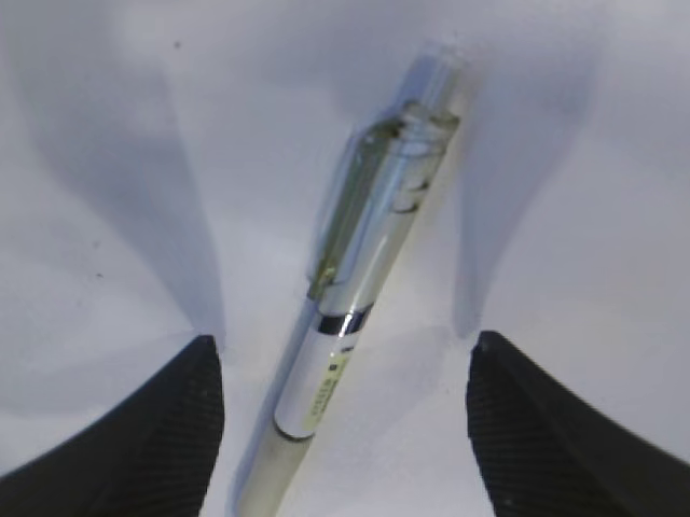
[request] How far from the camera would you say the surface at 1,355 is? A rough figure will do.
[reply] Roughly 13 centimetres.
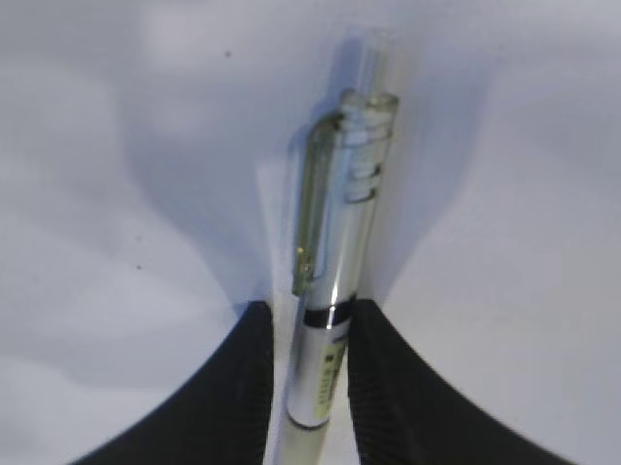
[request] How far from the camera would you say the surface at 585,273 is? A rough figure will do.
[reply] Roughly 11 centimetres.
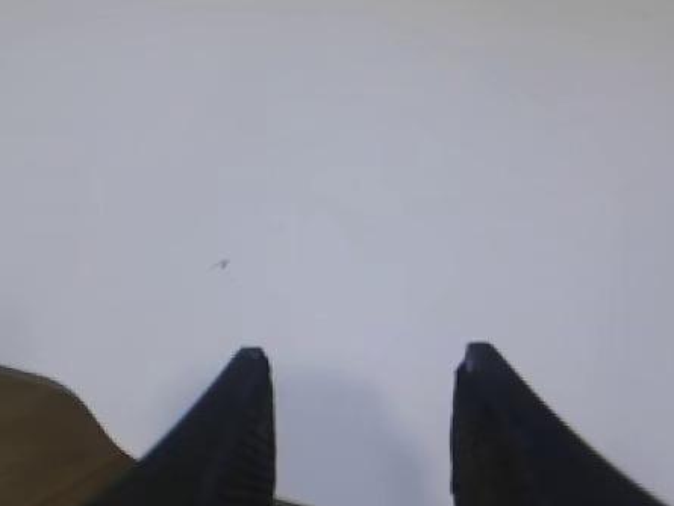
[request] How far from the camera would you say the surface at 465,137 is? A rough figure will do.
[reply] Roughly 39 centimetres.
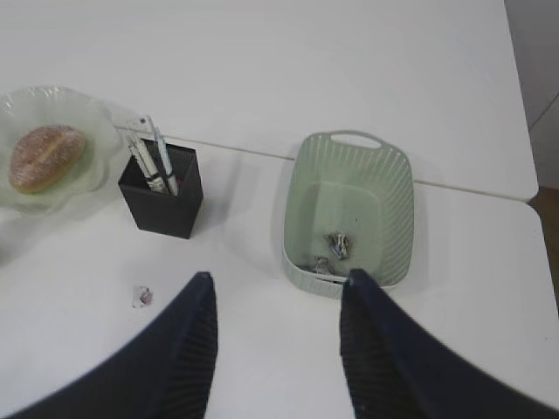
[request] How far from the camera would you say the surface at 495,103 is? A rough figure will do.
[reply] Roughly 75 centimetres.
